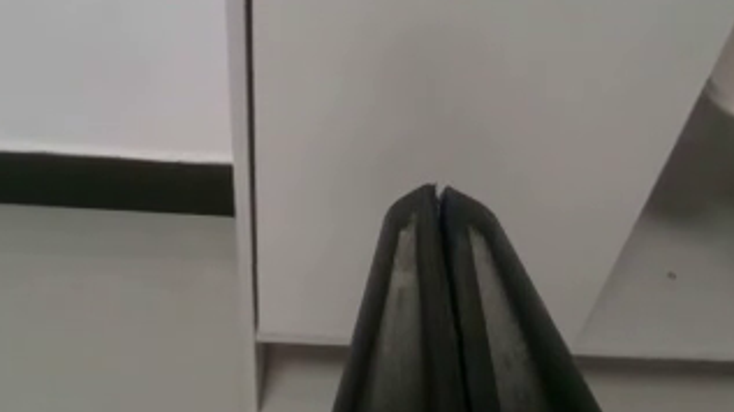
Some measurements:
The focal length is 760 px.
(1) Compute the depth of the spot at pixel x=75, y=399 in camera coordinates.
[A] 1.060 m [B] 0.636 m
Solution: B
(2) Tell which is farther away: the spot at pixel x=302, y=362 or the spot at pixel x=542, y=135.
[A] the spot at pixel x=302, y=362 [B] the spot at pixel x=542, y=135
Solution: A
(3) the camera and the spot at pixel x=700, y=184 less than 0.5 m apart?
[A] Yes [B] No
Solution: B
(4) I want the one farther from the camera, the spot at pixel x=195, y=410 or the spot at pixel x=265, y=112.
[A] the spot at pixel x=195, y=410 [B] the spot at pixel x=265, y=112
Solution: A
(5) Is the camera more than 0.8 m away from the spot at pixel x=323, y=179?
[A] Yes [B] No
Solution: B
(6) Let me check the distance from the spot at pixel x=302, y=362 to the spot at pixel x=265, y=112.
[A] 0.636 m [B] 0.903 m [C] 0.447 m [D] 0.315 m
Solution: D
